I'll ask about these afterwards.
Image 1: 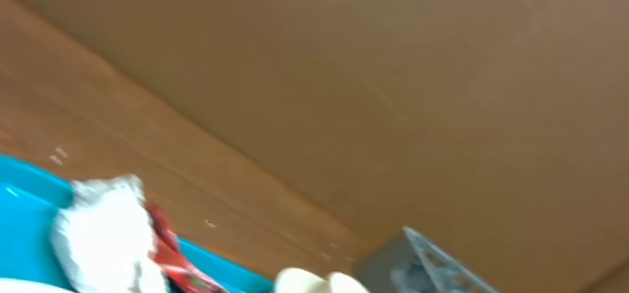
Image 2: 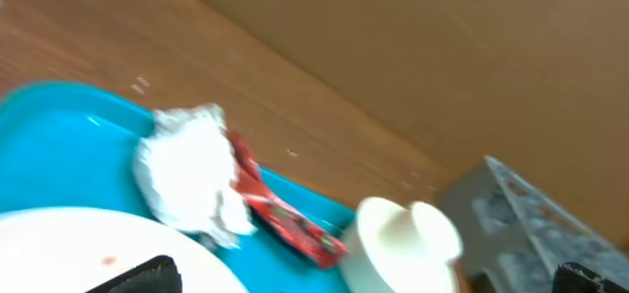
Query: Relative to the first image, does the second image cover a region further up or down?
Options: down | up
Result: down
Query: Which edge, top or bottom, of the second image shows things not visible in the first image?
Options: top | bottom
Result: bottom
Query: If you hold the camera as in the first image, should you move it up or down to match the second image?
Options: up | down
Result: down
